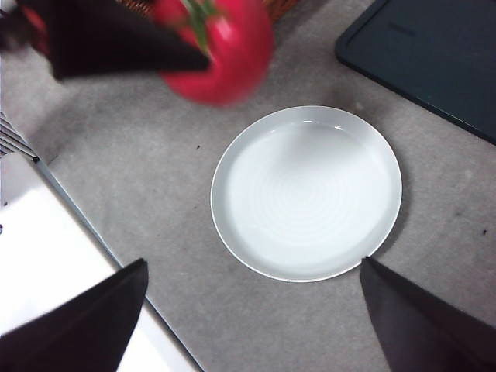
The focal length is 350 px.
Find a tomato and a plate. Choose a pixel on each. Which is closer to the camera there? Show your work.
Tomato: pixel (224, 47), depth: about 18.6 cm
Plate: pixel (307, 194), depth: about 35.2 cm
Compare the depths: 18.6 < 35.2
Closer to the camera: tomato
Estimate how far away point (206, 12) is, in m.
0.182
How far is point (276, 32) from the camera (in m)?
0.454
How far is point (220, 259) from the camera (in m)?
0.352
